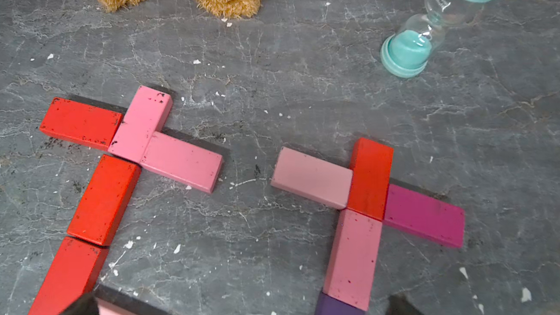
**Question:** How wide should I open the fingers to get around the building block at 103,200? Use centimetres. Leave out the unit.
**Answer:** 3.3

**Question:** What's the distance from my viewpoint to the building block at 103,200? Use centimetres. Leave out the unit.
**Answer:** 21.8

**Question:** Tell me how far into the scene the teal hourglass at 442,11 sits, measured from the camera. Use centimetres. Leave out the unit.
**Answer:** 21.7

